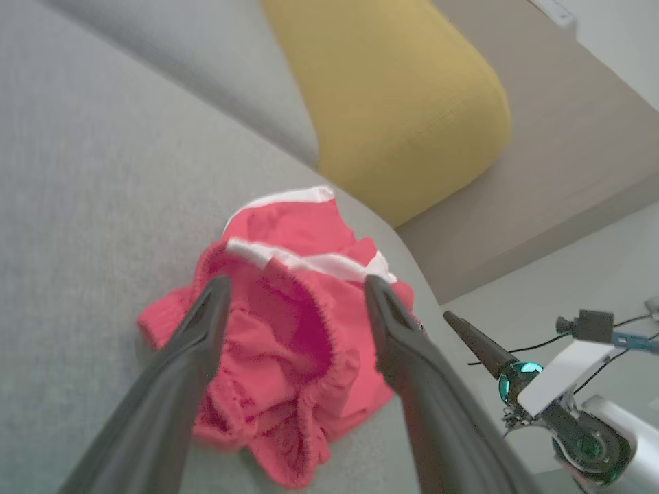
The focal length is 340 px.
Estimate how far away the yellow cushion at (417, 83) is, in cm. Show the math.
Physical size ≈ 34.0 cm
Edges: (311, 119), (485, 61)
Size in pixels = √((485 - 311)² + (119 - 61)²) = 183 px
Depth = focal length × physical size / size in pixels = 340 × 34.0 / 183 = 63.2 cm
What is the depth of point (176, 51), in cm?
45.4
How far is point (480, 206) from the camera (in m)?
0.80
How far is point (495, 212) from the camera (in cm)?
77.7
